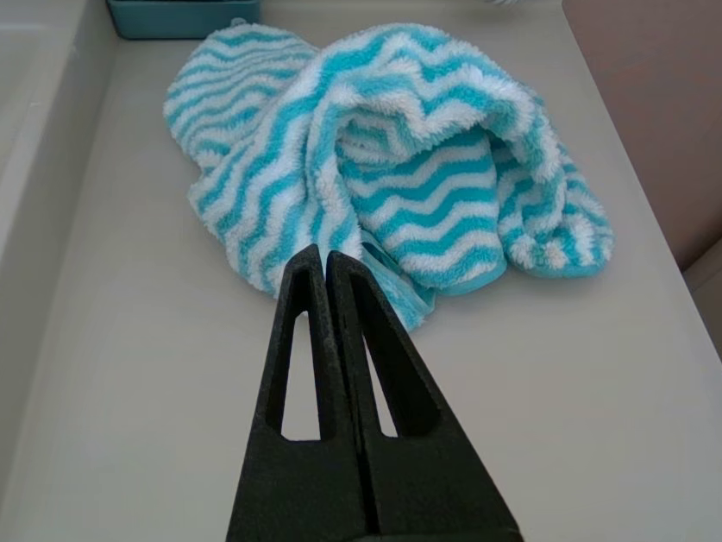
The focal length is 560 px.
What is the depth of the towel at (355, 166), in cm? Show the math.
True size ≈ 18.3 cm
Opposite edges: (197, 214), (544, 110)
Size in the image = sqrt((544 - 197)^2 + (214 - 110)^2) = 362 px
Depth = focal length * true size / size in the image = 560 * 18.3 / 362 = 28.3 cm
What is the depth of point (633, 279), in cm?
31.9
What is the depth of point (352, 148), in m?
0.278
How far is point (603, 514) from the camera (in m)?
0.255
